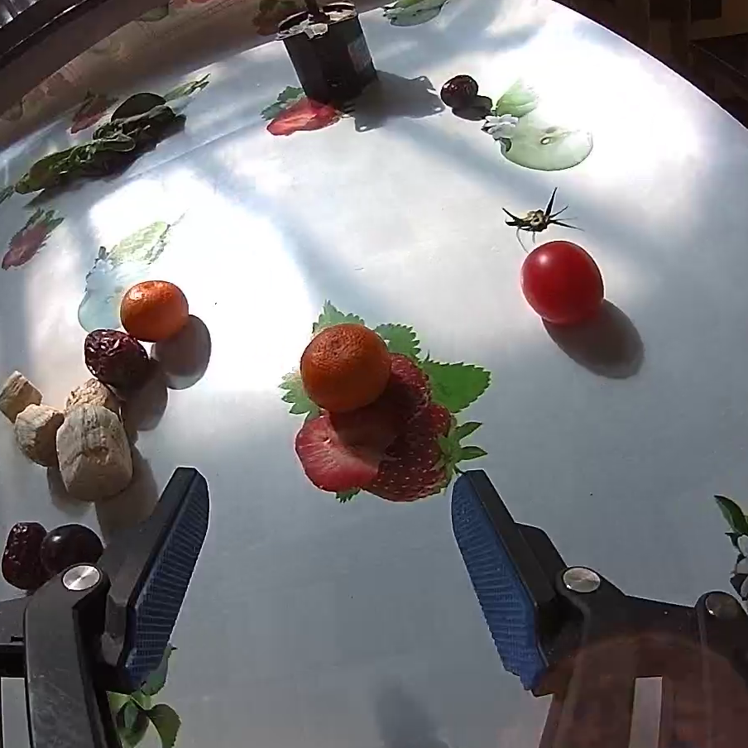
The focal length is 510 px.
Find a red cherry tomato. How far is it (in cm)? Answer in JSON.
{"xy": [558, 276], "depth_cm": 16.2}
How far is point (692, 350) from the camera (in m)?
0.15
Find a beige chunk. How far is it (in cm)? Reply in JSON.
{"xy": [93, 444], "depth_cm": 18.4}
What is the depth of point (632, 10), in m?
0.85
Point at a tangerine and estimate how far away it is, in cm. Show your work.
Position in the image: (346, 362)
Edges: (301, 379), (389, 354)
Size in the image = sqrt((389 - 301)^2 + (379 - 354)^2) = 91 px
True size: about 3.1 cm
Distance = focal length * true size / size in the image = 510 * 3.1 / 91 = 17.4 cm
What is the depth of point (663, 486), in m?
0.13
